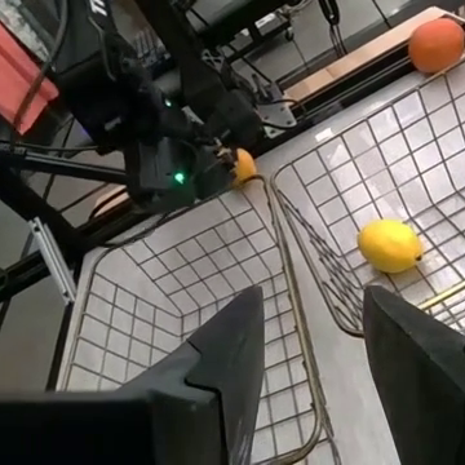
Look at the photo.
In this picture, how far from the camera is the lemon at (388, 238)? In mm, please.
~404 mm.
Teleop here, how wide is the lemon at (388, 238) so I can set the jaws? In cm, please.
~6.0 cm.
